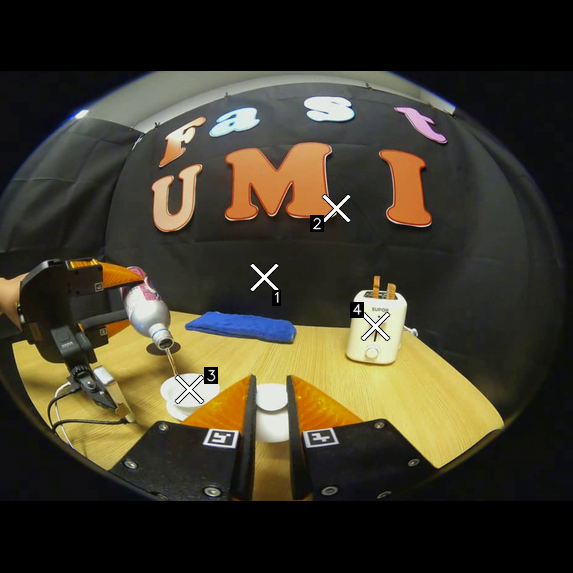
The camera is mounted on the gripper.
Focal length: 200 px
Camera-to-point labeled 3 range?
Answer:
Approximately 19.8 centimeters
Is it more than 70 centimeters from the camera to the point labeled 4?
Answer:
No
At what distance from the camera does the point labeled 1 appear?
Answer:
Approximately 62.2 centimeters
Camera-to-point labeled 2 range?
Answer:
Approximately 50.0 centimeters
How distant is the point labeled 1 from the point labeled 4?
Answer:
Approximately 38.5 centimeters
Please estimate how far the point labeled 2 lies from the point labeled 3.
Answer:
Approximately 56.4 centimeters
